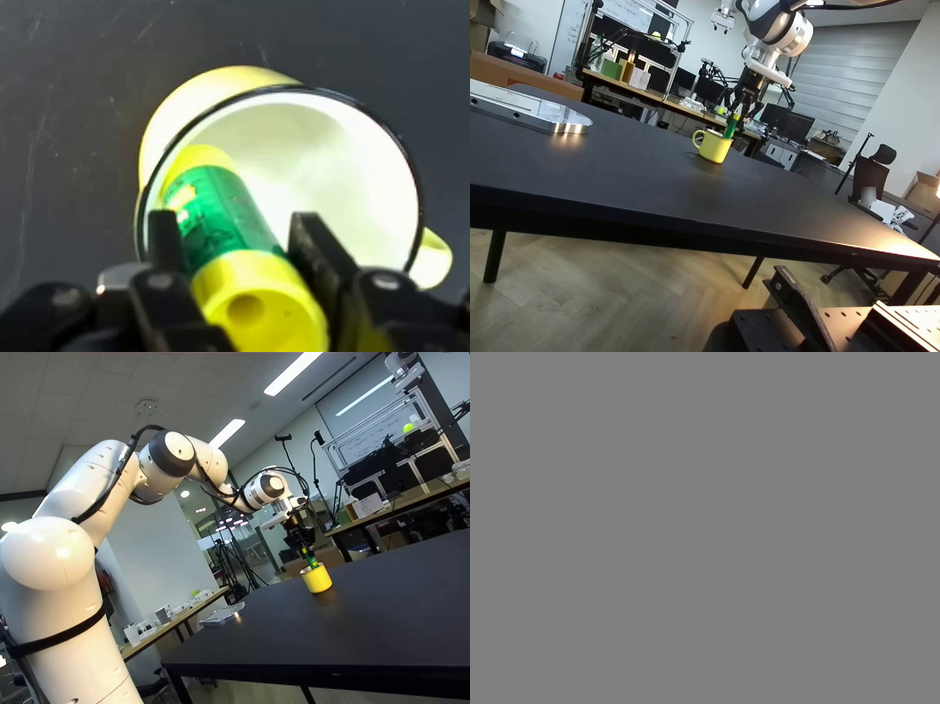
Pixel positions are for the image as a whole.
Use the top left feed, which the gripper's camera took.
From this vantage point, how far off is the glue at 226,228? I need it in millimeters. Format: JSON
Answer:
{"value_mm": 168}
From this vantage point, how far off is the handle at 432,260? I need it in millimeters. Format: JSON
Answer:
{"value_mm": 265}
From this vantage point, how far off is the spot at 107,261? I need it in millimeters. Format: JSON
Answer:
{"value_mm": 307}
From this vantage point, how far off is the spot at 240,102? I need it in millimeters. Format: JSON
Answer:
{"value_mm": 205}
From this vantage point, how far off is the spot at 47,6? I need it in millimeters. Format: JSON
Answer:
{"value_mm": 266}
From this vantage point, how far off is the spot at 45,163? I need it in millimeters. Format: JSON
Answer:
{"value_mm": 287}
